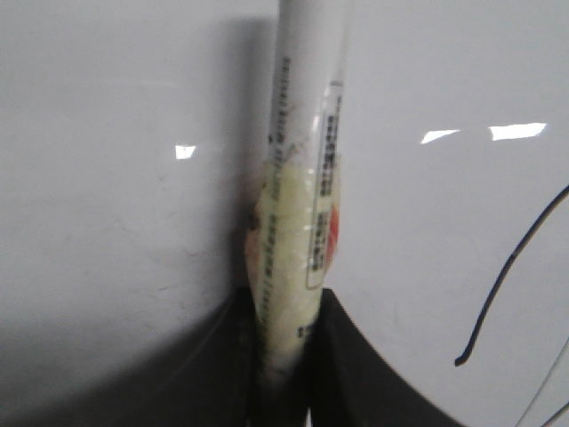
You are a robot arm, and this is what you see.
<question>Moving the marker located at (x=298, y=178) and the stroke located at (x=503, y=274) only sideways so that one eclipses the other as seen from the camera, which does the eclipsing, the marker located at (x=298, y=178) or the stroke located at (x=503, y=274)?</question>
<answer>The marker.</answer>
<question>Using pixel coordinates with the origin at the top-left corner, does the stroke located at (x=503, y=274) have a larger x value than the marker located at (x=298, y=178)?</question>
<answer>Yes.</answer>
<question>Which sideways direction, right or left, would not bring the gripper nearer to the stroke located at (x=503, y=274) as the camera sees it?</question>
<answer>Left.</answer>
